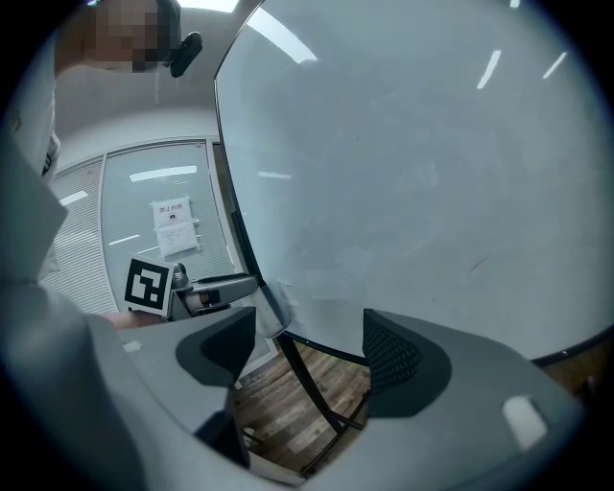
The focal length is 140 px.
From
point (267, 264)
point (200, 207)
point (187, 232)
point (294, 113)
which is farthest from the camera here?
point (200, 207)

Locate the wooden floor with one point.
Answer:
(288, 402)

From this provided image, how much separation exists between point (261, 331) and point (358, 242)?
22.7 centimetres

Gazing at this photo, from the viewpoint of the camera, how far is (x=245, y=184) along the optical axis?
0.887 feet

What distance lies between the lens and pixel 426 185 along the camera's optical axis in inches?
3.55

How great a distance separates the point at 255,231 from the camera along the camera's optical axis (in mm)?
283

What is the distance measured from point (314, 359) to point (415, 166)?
148.9cm

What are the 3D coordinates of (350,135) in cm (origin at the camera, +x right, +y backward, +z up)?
(4.2, -11.7, 10.2)

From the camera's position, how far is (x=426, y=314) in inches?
4.31

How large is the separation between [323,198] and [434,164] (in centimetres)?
11.0

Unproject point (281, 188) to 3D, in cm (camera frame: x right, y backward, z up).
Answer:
(-3.7, -20.0, 7.8)

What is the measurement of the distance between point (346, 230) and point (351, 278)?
0.056 meters

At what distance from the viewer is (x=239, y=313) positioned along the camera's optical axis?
0.240 ft

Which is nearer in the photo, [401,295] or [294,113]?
[401,295]

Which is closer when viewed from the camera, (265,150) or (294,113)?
(294,113)

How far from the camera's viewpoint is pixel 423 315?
112mm

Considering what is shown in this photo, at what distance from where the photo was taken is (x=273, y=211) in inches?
8.93

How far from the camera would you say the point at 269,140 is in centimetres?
19.3
